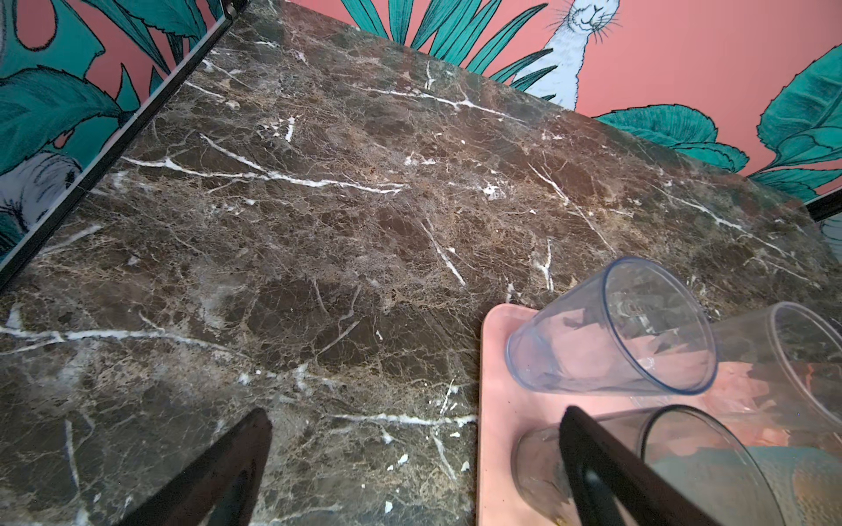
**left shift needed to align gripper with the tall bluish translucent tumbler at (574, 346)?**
No

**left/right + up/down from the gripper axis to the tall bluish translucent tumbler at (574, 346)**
Right: 11.4 cm, down: 5.6 cm

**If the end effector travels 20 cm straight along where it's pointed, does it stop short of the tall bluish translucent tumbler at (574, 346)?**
No

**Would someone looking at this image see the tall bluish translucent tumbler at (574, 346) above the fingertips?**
Yes

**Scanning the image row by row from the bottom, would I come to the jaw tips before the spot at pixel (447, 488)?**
No

